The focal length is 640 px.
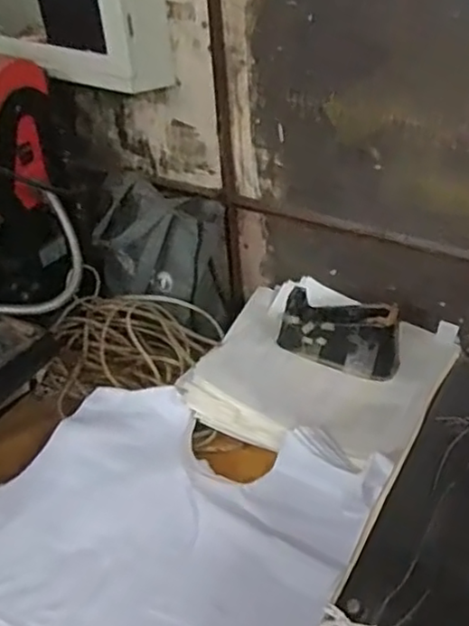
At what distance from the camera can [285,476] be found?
0.907 metres

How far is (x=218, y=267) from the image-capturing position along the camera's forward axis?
126.5 cm

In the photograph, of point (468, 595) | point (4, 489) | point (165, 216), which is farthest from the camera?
point (165, 216)

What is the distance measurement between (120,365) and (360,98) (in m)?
0.591

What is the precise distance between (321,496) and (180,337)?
0.420 m

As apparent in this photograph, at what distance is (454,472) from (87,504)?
525mm

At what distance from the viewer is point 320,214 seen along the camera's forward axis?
112.7 cm

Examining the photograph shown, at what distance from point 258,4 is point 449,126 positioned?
33.5cm

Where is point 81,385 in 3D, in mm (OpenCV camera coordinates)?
(-248, 124, 1138)

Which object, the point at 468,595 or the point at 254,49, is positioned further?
the point at 254,49

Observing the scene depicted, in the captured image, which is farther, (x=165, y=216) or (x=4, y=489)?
(x=165, y=216)

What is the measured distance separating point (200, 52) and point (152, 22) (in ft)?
0.291

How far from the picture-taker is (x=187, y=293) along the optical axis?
3.752ft

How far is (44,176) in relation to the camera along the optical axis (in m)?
1.109

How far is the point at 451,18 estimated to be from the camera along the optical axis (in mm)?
840

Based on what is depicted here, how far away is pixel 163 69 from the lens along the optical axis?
1.082 metres

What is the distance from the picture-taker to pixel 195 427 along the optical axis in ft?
3.367

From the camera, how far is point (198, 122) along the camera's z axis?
1.146 meters

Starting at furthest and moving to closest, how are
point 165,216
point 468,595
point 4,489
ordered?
1. point 165,216
2. point 4,489
3. point 468,595

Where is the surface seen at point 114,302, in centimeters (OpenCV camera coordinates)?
(-19.8, -1.7, 116.0)

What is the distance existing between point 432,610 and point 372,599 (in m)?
0.048

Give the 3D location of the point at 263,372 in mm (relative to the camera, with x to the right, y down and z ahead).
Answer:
(53, 100, 1067)
